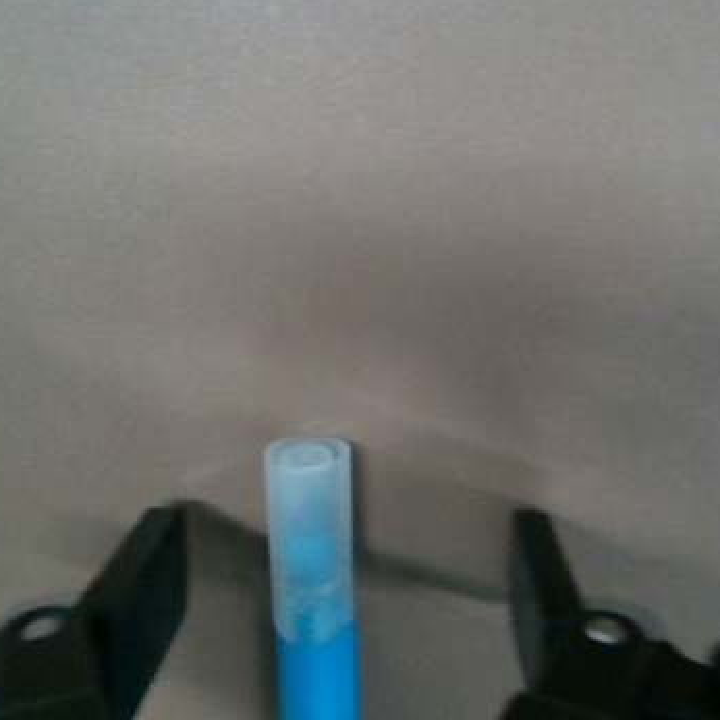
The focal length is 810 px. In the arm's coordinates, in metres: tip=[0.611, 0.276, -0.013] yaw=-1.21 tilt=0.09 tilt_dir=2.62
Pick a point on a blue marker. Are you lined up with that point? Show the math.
Blue marker: pixel (314, 590)
Spot straight below the gripper: (354, 550)
Gap right in the image ≈ -0.005 m
Gap up in the image ≈ 0.002 m
Image right, in the arm's axes = (cos(yaw), sin(yaw)) = (cos(-1.21), sin(-1.21)) = (0.353, -0.936)
Image up, in the arm's axes = (-sin(yaw), cos(yaw)) = (0.936, 0.353)
Move = gap right × image right + gap up × image up = -0.005 × (0.353, -0.936) + 0.002 × (0.936, 0.353) = (0.000, 0.005) m
Goal = tip + move = (0.611, 0.276) + (0.000, 0.005) = (0.611, 0.281) m
Length of the move = √(0.000² + 0.005²) = 0.005 m
Lined up (within 0.02 m)? 0.005 < 0.02, so yes
